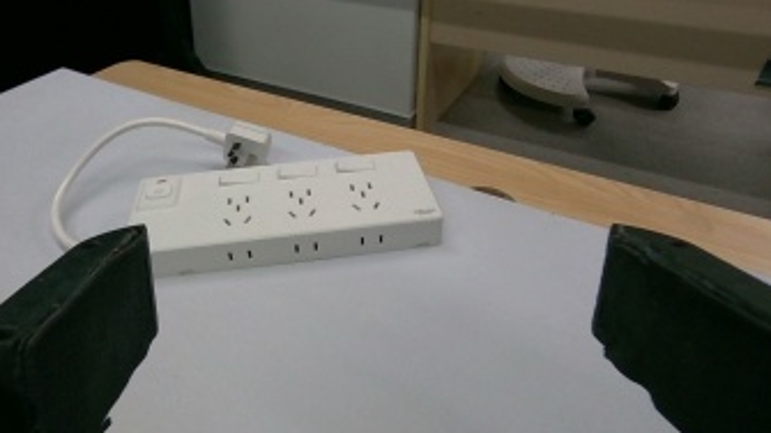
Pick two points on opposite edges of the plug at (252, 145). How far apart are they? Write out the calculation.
Real size ≈ 3.9 cm
Endpoints: (224, 145), (270, 145)
Size in the image = 270 - 224 = 46 px
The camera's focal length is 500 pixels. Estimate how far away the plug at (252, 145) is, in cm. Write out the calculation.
Distance = focal length · real size / size in the image = 500 · 3.9 / 46 = 42.4 cm
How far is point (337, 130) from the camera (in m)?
0.522
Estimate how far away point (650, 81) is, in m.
1.742
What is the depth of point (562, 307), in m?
0.295
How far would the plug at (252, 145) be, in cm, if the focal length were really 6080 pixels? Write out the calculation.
Distance = focal length · real size / size in the image = 6080 · 3.9 / 46 = 515.5 cm
